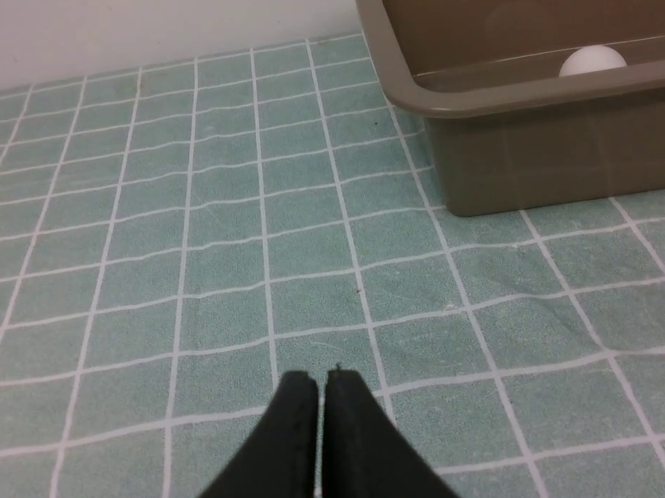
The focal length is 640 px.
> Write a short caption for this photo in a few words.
Brown bin on a checked green cloth
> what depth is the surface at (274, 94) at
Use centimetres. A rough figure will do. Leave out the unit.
49
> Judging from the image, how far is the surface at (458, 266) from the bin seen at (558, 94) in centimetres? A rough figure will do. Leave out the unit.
10
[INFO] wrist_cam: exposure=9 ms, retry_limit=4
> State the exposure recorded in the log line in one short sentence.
The exposure is 9 ms.
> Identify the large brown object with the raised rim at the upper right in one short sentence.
It is an open bin.
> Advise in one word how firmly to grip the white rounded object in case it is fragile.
Gently
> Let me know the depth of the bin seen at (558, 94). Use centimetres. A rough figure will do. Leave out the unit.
28
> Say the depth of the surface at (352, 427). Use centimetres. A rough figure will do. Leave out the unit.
9
